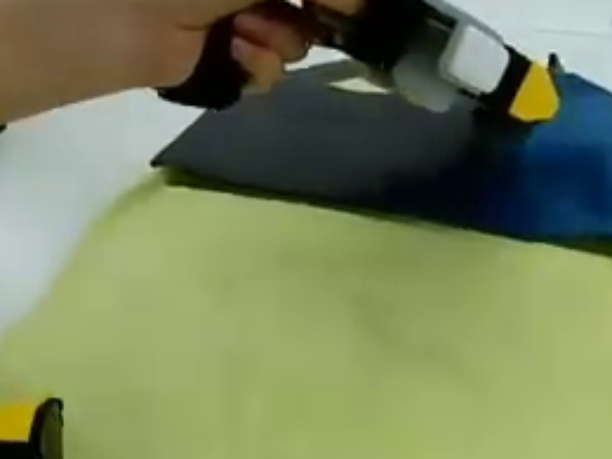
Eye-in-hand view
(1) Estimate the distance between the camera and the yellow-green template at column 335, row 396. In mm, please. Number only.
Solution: 216
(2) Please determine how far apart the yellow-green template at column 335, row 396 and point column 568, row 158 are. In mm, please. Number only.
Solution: 197
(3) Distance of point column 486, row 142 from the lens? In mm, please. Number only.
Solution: 304
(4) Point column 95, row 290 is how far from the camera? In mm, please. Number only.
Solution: 306
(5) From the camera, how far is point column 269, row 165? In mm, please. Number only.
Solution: 345
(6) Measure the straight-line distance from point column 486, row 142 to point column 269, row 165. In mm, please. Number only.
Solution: 149
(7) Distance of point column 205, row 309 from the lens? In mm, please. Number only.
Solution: 272
